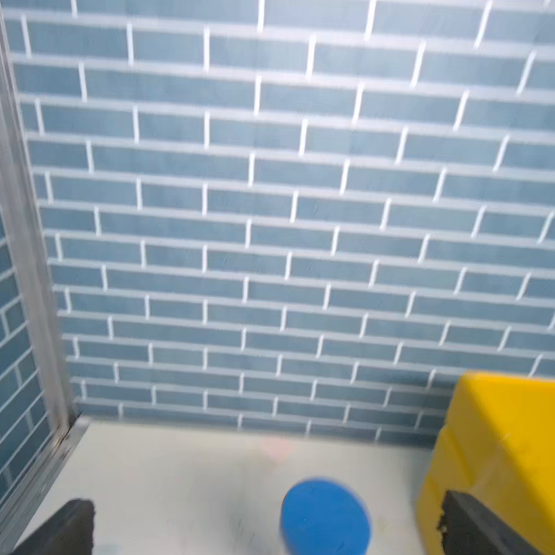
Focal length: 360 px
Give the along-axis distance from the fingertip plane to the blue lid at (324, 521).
11.1 centimetres.
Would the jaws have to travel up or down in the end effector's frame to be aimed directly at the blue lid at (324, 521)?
Down.
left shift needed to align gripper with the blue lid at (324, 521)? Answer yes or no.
No.
